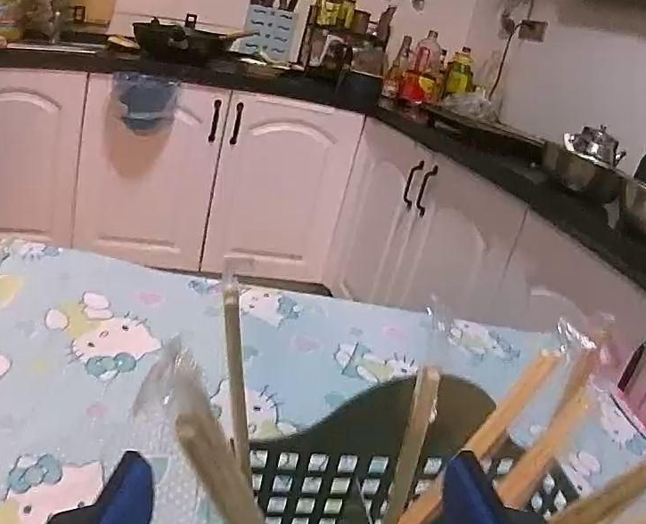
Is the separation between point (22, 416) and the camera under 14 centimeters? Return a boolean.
False
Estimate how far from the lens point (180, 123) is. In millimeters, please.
Approx. 1507 millimeters
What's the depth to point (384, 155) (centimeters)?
Approx. 151.6 centimeters
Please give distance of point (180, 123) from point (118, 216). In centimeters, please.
Approx. 33.9 centimeters
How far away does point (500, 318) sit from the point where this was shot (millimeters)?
Approx. 974 millimeters
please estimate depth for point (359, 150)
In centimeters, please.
Approx. 169.0 centimeters
